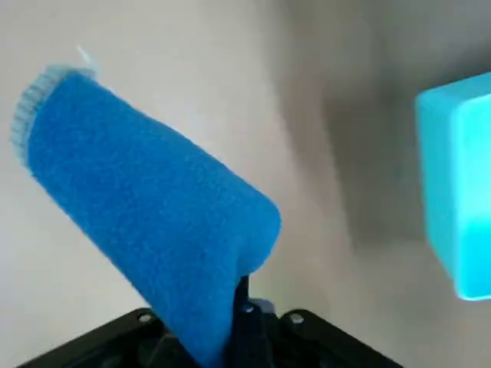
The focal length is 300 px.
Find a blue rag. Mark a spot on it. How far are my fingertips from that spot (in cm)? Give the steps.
Where the fingertips would meet: pixel (231, 284), depth ≈ 15.6 cm
Blue rag: pixel (181, 225), depth ≈ 11.9 cm
Forward = object depth - fingertip depth = 11.9 - 15.6 = -3.7 cm
Right of the fingertips ≈ -1.8 cm
Down from the fingertips ≈ -3.6 cm
Distance = √(forward² + right² + down²) = √((-3.7)² + (-1.8)² + (-3.6)²) = 5.5 cm
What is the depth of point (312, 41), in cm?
32.8
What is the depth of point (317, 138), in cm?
37.6
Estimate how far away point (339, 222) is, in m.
0.429
